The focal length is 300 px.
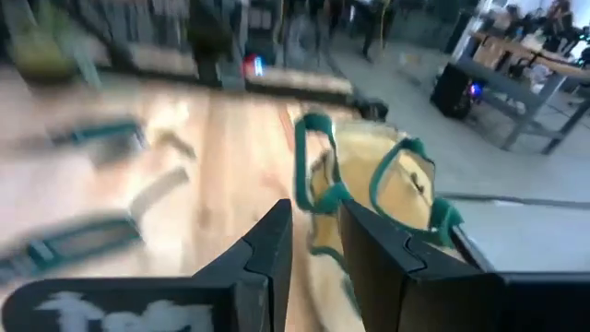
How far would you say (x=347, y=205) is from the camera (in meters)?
0.100

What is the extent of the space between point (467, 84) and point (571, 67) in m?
0.749

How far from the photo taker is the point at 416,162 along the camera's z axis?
0.304m

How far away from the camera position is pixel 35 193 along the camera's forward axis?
0.340 metres

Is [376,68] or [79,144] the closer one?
[79,144]

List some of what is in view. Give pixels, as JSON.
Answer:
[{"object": "bag", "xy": [387, 193]}]

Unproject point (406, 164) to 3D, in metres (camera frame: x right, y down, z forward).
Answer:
(0.120, 0.000, 0.322)

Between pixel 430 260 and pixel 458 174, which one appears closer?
pixel 430 260

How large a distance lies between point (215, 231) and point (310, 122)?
0.170 metres

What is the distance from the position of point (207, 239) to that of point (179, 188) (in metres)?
0.093

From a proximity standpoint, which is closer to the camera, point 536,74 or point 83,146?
point 83,146

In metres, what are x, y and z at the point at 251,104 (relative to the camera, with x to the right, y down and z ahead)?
(-0.090, -0.125, 0.634)

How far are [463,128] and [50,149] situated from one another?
337.8 cm

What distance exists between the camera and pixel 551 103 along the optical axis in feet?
9.871

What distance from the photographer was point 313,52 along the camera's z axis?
324.8 cm

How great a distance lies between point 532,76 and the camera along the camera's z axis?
2.783m

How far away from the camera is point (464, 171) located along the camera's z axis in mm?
2389

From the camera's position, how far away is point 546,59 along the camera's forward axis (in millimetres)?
2566
